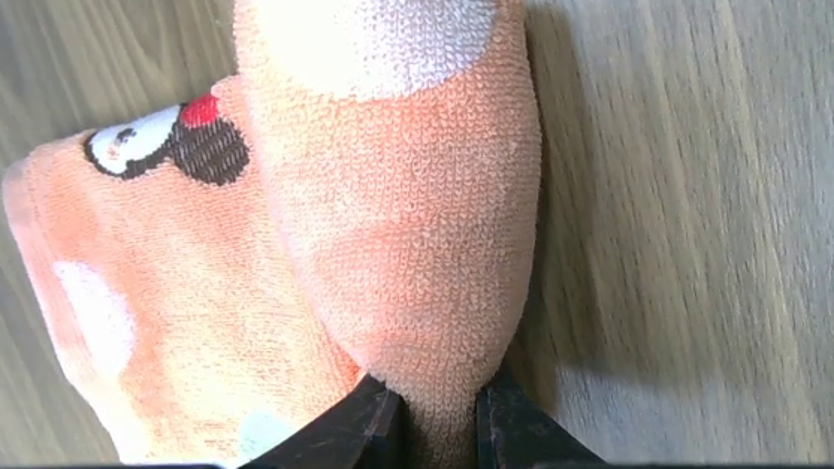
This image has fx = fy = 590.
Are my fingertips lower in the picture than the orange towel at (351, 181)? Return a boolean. True
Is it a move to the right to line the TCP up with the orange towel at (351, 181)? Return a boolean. False
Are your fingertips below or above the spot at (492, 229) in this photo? Below
